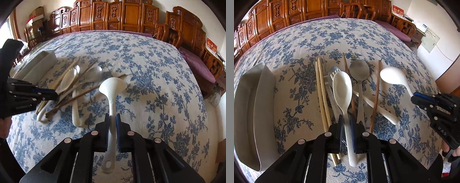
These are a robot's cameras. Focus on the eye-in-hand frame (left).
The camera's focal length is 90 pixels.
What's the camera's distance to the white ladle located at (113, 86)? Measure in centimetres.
14.6
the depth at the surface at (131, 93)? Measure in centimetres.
18.3
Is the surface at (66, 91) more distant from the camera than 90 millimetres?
Yes.
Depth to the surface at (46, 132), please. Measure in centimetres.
12.8
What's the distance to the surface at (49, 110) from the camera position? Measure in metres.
0.157
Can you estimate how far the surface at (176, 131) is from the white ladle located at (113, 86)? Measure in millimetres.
155
